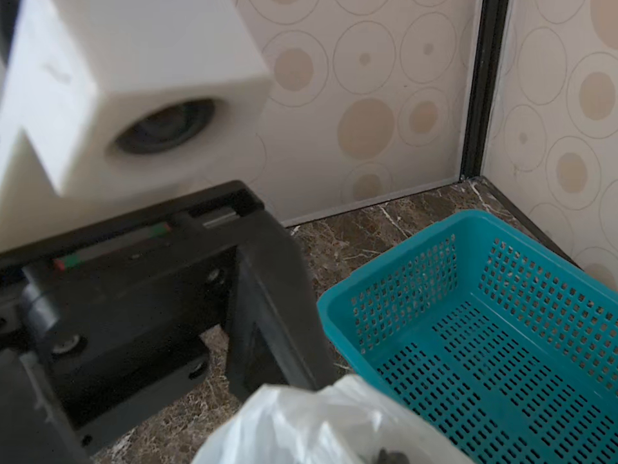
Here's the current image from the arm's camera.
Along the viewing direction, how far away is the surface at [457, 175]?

833 mm

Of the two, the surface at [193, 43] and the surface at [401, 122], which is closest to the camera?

the surface at [193, 43]

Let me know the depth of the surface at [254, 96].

90 mm

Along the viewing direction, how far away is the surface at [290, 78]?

651 mm

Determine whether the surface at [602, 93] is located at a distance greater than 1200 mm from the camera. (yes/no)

no

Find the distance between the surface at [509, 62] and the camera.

666 mm

